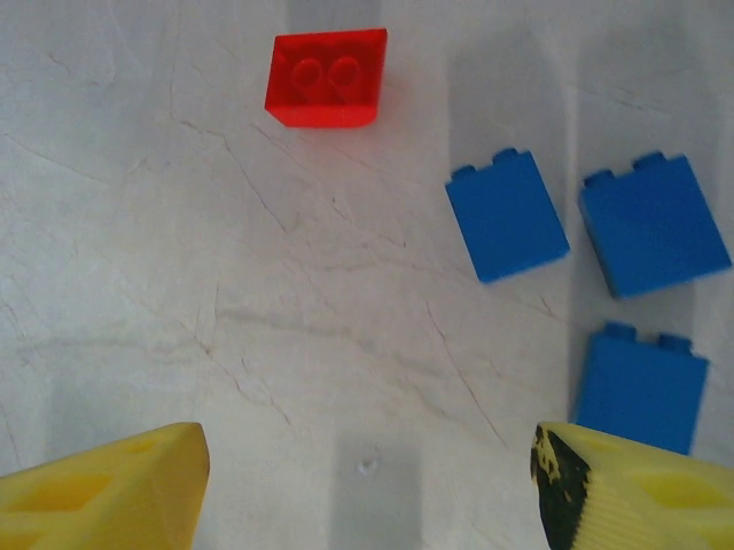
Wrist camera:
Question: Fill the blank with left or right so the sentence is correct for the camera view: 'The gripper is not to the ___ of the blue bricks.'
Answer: right

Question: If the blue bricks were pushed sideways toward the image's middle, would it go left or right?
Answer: left

